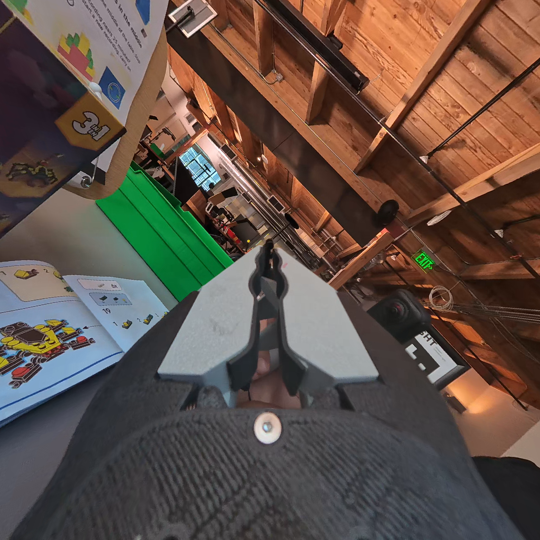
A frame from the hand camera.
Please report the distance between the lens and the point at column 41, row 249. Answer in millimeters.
That's 217 mm.

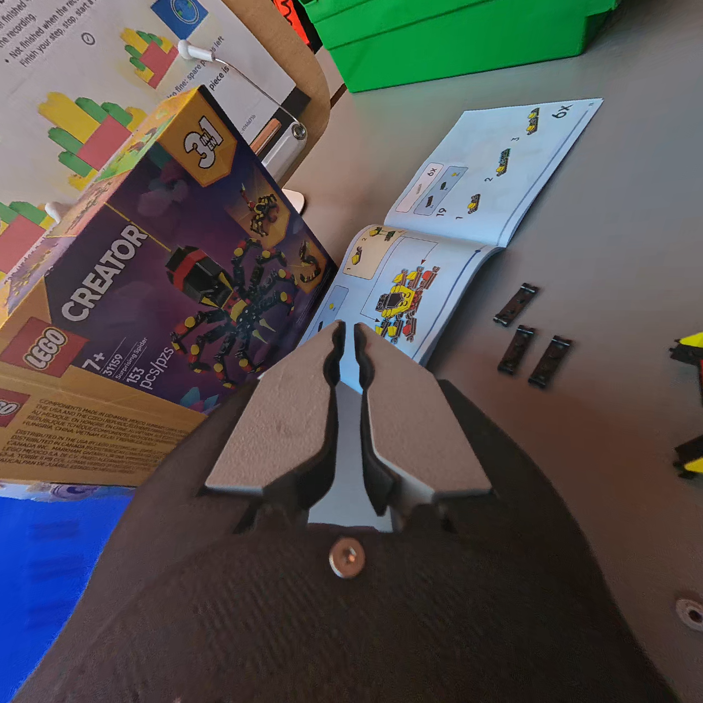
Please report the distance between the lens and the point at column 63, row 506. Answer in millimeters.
That's 182 mm.

